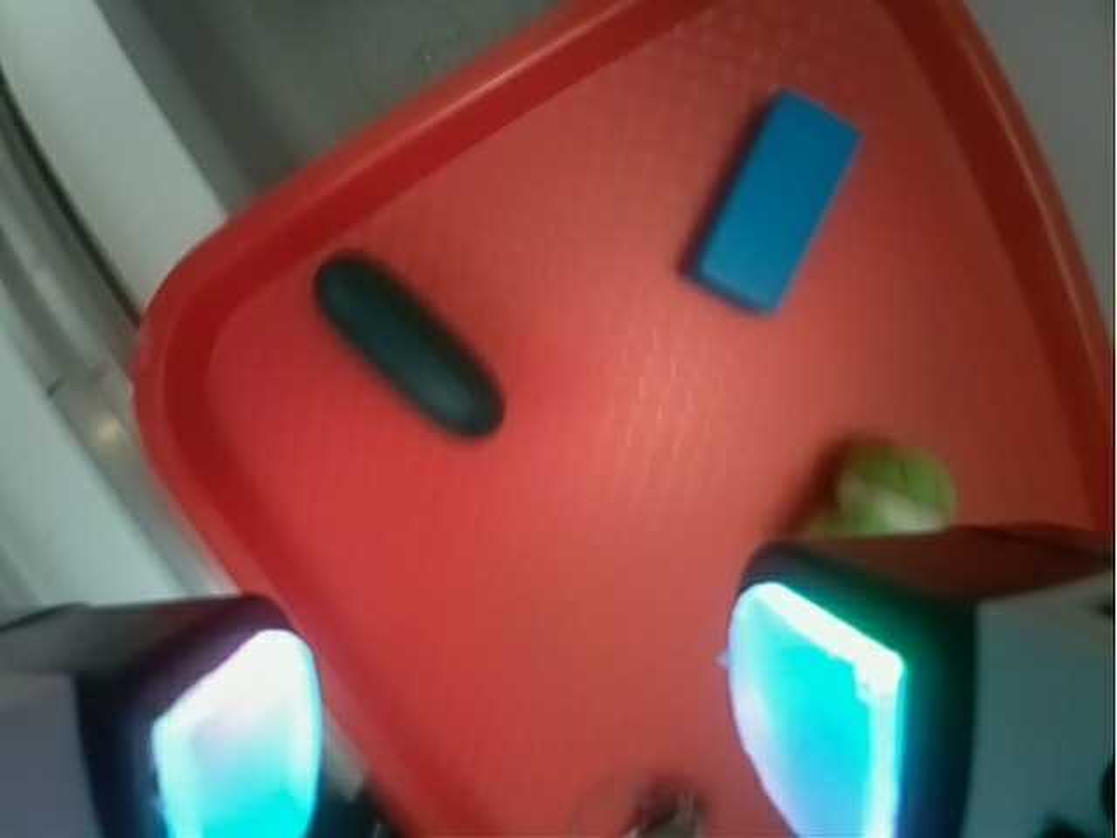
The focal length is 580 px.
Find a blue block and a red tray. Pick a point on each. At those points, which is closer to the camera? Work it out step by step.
Blue block: at (789, 178), depth ≈ 17.0 cm
Red tray: at (510, 601), depth ≈ 20.0 cm
Depths: 17.0 < 20.0
Closer: blue block
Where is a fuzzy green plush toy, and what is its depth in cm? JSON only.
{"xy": [894, 489], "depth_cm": 16.7}
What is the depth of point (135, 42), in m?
0.174
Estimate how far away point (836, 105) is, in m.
0.179
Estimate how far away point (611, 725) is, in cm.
20.8
